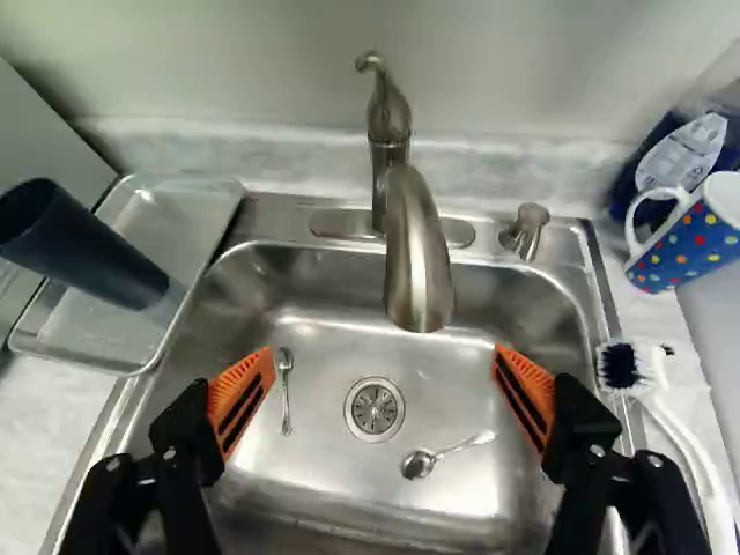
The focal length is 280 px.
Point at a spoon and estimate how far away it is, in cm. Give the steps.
Pixel: (417, 465)
Opposite edges: (402, 469), (494, 439)
Size in pixels = √((494 − 402)² + (469 − 439)²) = 97 px
Actual size ≈ 17.0 cm
Depth = focal length × actual size / size in pixels = 280 × 17.0 / 97 = 49.1 cm
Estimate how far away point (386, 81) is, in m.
0.247
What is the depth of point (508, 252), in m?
0.409
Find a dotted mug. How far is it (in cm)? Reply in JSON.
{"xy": [697, 239], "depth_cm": 29.0}
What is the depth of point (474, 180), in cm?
42.9
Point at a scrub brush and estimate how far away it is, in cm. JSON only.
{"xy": [630, 370], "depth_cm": 28.6}
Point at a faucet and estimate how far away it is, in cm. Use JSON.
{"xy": [420, 291], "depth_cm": 17.7}
